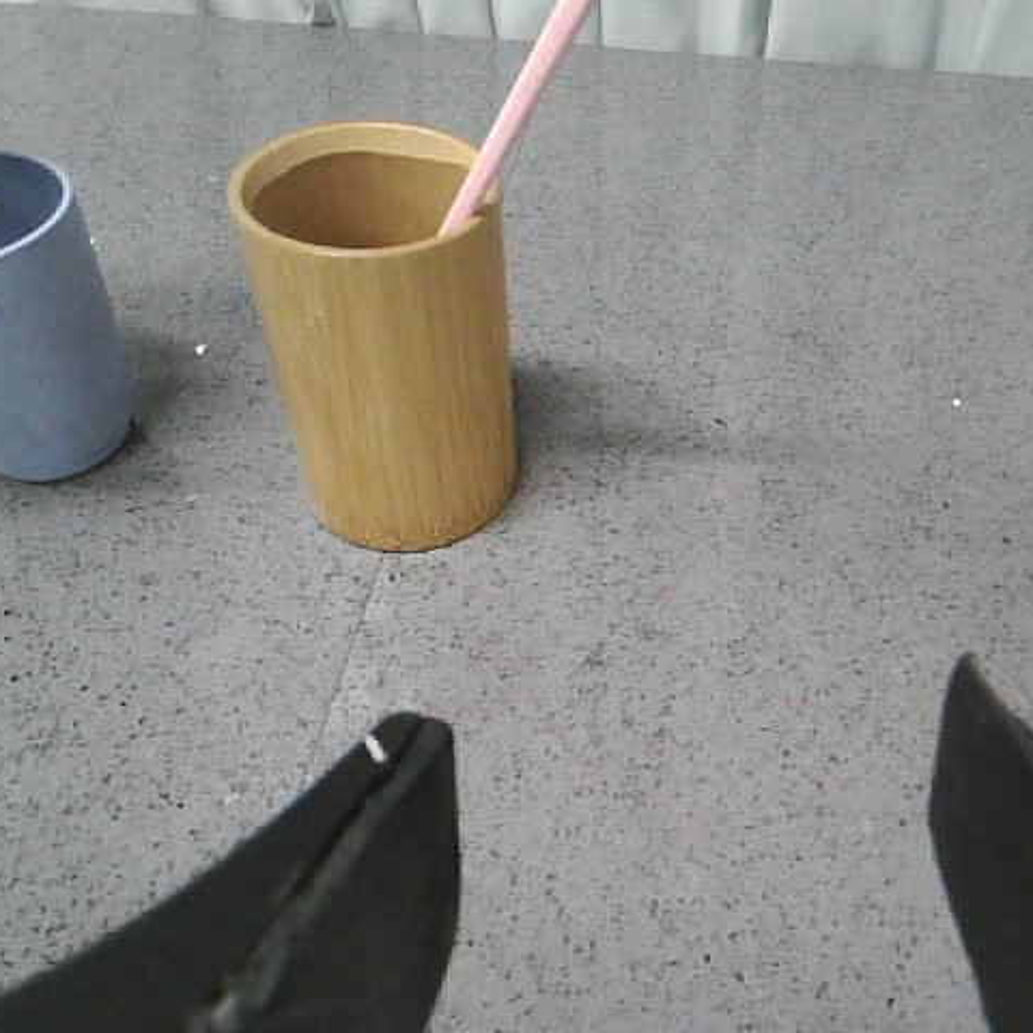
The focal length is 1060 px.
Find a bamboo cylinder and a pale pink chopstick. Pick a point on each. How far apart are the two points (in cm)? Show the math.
Bamboo cylinder: at (386, 343), depth ≈ 32.7 cm
Pale pink chopstick: at (521, 102), depth ≈ 29.1 cm
Gap across the image ≈ 7.7 cm
Depth gap = 32.7 - 29.1 = 3.6 cm
Straight-line distance = √(gap across the image² + depth gap²) = √(7.7² + 3.6²) = 8.5 cm
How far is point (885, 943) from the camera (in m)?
0.306
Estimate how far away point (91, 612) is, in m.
0.374
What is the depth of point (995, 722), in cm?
10.4
